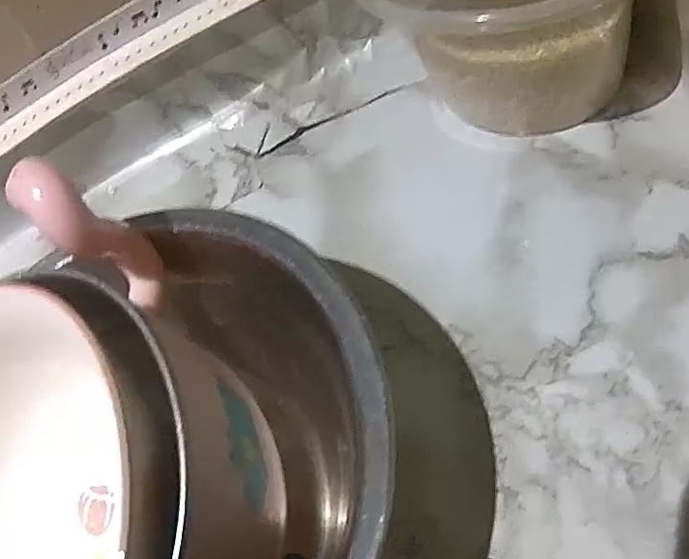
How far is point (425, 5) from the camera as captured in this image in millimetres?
215

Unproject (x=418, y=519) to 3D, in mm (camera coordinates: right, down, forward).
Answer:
(22, 70, 199)

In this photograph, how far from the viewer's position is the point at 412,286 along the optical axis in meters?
0.246

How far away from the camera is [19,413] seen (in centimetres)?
15.5

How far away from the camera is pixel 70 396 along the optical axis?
15.0cm

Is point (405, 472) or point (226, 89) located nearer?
point (405, 472)

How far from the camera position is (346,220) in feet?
0.896

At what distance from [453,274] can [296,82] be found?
0.460 ft

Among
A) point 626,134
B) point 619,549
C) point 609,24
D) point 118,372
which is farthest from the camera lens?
point 626,134

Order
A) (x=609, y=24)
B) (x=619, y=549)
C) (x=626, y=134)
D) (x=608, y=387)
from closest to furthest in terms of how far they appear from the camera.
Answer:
(x=619, y=549), (x=608, y=387), (x=609, y=24), (x=626, y=134)

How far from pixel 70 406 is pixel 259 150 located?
18.6 cm

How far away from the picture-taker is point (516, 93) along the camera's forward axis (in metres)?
0.249

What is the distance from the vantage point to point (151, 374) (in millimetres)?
136

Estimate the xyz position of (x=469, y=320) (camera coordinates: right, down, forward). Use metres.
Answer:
(0.041, 0.013, 0.230)

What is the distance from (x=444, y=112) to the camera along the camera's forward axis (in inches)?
11.35

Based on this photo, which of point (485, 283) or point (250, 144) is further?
point (250, 144)

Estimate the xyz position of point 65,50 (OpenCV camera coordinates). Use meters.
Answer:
(-0.127, -0.110, 0.299)

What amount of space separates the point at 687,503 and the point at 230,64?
263 millimetres

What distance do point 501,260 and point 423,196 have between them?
0.144 feet

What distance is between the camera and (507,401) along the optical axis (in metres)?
0.210

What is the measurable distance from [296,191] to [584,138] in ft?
0.384

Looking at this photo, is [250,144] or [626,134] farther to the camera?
[250,144]

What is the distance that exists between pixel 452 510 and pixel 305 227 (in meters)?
0.128
